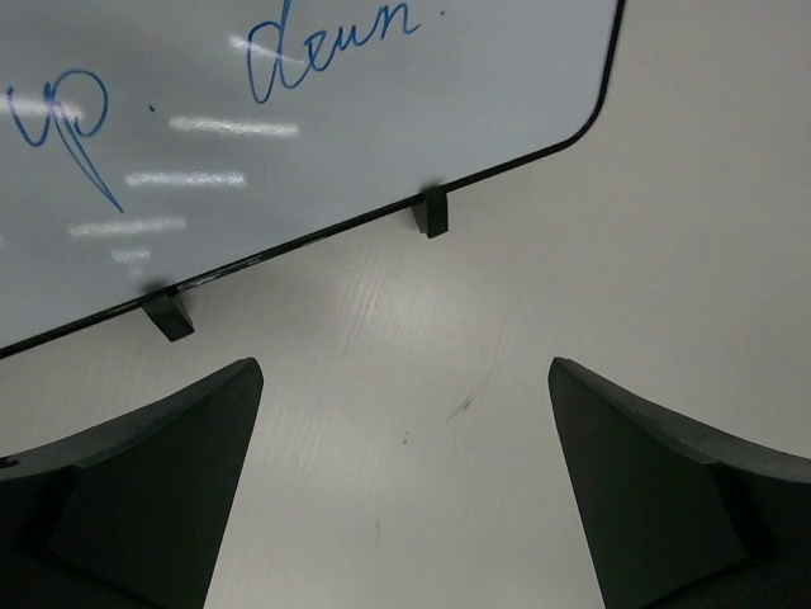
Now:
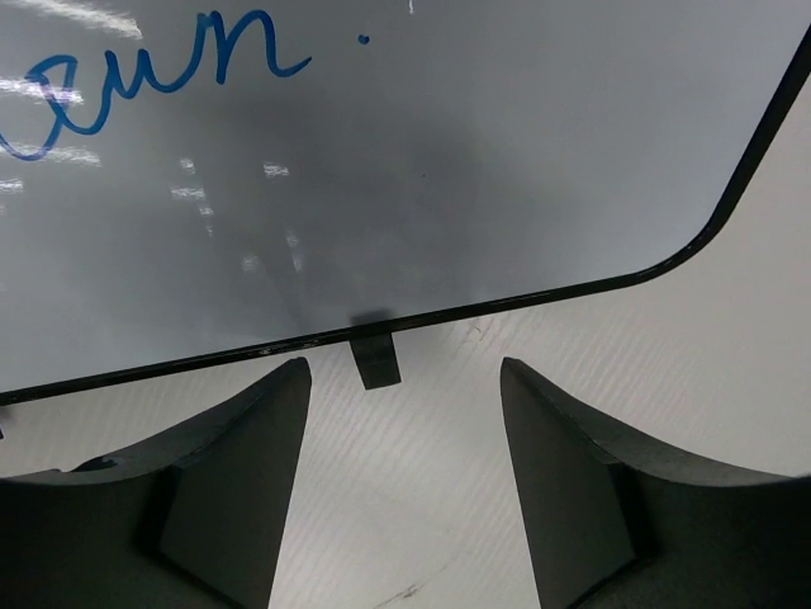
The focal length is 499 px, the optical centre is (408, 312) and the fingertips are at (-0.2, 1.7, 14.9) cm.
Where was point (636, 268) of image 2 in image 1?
[562, 138]
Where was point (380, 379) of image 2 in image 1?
[436, 230]
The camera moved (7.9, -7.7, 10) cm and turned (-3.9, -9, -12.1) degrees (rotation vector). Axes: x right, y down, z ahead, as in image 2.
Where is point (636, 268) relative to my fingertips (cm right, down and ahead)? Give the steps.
Match in image 1: (562, 138)
Lens distortion: small
Without the rotation = (562, 138) rotated by (3.9, 9, 12.1) degrees = (699, 134)
Disparity in y = 134 − 268 = -134 px
Pixels from centre = 134 − 312 = -178 px
Depth = (focal length × move down − pixels from centre × move ahead) ÷ disparity = (499 × (-7.7) − (-178) × 10) ÷ (-134) = (-3842.3 − (-1780)) ÷ (-134) = -2062.3 ÷ (-134) = 15.4 cm
Right of the camera = (x − centre x) × depth ÷ focal length = (636 − 408) × 15.4 ÷ 499 = 7.0 cm
Down from the camera = (y − centre y) × depth ÷ focal length = (268 − 312) × 15.4 ÷ 499 = -1.4 cm
From the fingertips = (right, down, depth) − fingertips = (7.0, -1.4, 15.4) − (-0.2, 1.7, 14.9) = (7.2, -3.1, 0.5) cm
Between the fingers? no
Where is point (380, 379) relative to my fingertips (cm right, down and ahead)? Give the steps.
Match in image 1: (436, 230)
Lens distortion: small
Without the rotation = (436, 230) rotated by (3.9, 9, 12.1) degrees = (537, 209)
Disparity in y = 209 − 379 = -170 px
Pixels from centre = 209 − 312 = -103 px
Depth = (focal length × move down − pixels from centre × move ahead) ÷ disparity = (499 × (-7.7) − (-103) × 10) ÷ (-170) = (-3842.3 − (-1030)) ÷ (-170) = -2812.3 ÷ (-170) = 16.5 cm
Right of the camera = (x − centre x) × depth ÷ focal length = (380 − 408) × 16.5 ÷ 499 = -0.9 cm
Down from the camera = (y − centre y) × depth ÷ focal length = (379 − 312) × 16.5 ÷ 499 = 2.2 cm
From the fingertips = (right, down, depth) − fingertips = (-0.9, 2.2, 16.5) − (-0.2, 1.7, 14.9) = (-0.7, 0.5, 1.6) cm
Between the fingers? maybe
